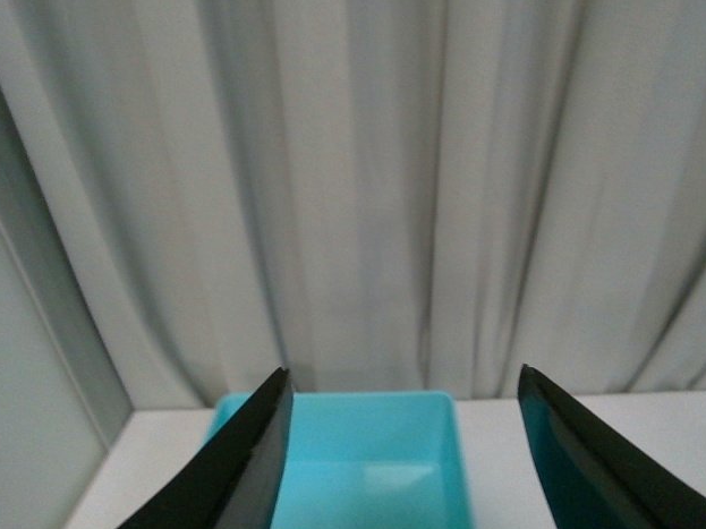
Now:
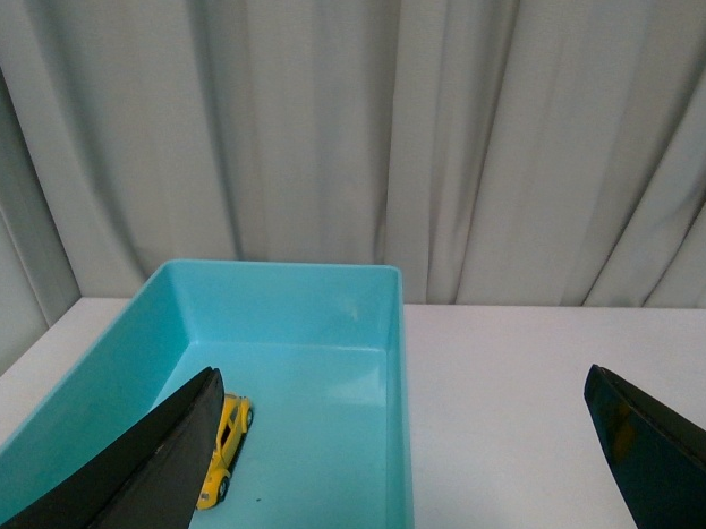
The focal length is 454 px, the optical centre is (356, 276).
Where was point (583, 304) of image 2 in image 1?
[627, 390]
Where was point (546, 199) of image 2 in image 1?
[592, 307]
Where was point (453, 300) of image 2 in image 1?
[499, 393]
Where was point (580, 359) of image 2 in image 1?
hidden
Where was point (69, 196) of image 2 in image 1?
[121, 328]
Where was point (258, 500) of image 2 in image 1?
out of view
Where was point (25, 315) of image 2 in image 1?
[85, 444]
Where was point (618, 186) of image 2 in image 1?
[663, 287]
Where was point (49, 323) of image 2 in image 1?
[107, 445]
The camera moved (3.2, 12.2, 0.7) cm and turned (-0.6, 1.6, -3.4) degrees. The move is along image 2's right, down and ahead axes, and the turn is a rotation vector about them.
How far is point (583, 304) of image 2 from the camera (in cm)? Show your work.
Match in image 1: (627, 390)
Lens distortion: small
With the camera's turn undone = (627, 390) rotated by (0.6, -1.6, 3.4) degrees = (602, 398)
Shift in y = 398 - 304 = 94 px
Pixels from centre = 398 - 276 = 122 px
Depth = (focal length × move down - pixels from centre × move ahead) / shift = (454 × 12.2 - 122 × 0.7) / 94 = (5538.8 - 85.4) / 94 = 5453.4 / 94 = 58.0 cm
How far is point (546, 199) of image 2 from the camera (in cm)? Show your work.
Match in image 1: (592, 307)
Lens distortion: small
With the camera's turn undone = (592, 307) rotated by (0.6, -1.6, 3.4) degrees = (574, 315)
Shift in y = 315 - 199 = 116 px
Pixels from centre = 315 - 276 = 39 px
Depth = (focal length × move down - pixels from centre × move ahead) / shift = (454 × 12.2 - 39 × 0.7) / 116 = (5538.8 - 27.3) / 116 = 5511.5 / 116 = 47.5 cm
